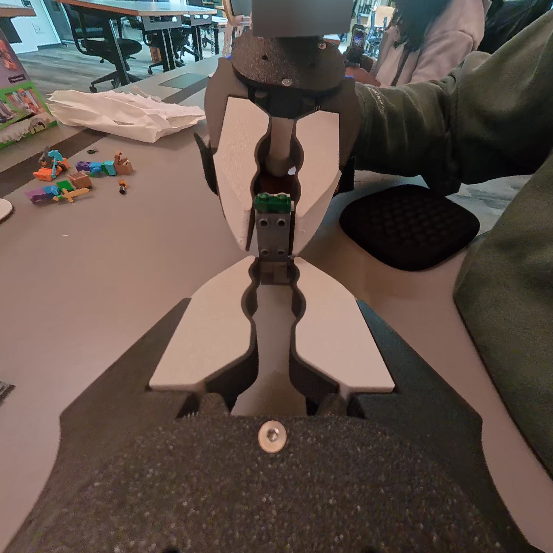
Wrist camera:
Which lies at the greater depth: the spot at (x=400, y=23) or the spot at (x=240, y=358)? the spot at (x=400, y=23)
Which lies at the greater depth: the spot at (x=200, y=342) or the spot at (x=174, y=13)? the spot at (x=174, y=13)
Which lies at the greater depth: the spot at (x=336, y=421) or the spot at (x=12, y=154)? the spot at (x=12, y=154)
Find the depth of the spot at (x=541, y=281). 17 centimetres
